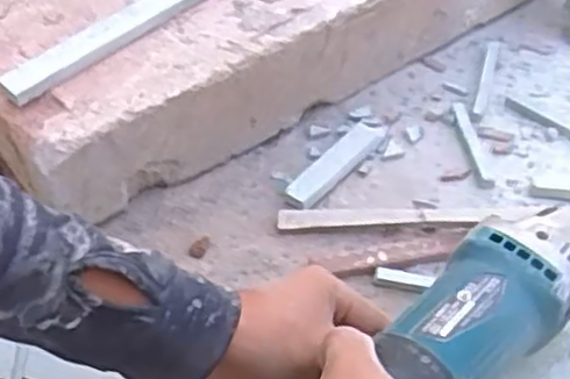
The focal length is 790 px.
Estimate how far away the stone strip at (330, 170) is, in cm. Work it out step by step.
Edge pixels: (294, 205), (381, 127)
Actual size ≈ 9.5 cm
Apparent size = sqrt((381 - 294)^2 + (205 - 127)^2) = 117 px
Depth = focal length * actual size / apparent size = 790 * 9.5 / 117 = 64.1 cm
